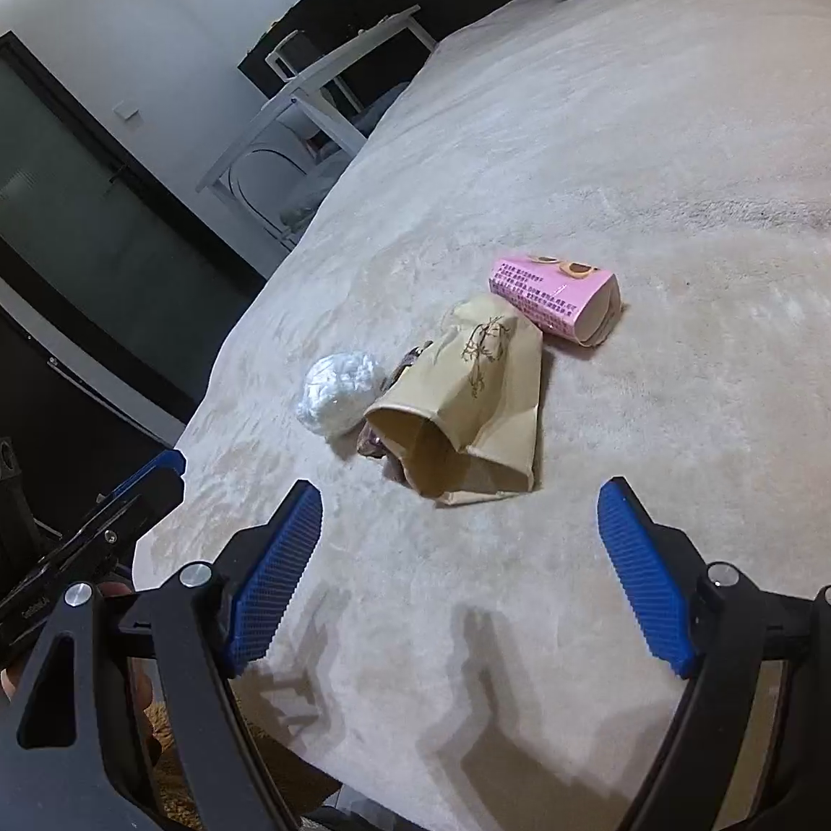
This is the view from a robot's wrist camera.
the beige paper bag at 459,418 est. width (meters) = 0.063
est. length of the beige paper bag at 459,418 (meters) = 0.090
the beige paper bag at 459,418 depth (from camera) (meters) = 0.169
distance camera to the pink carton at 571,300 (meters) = 0.192
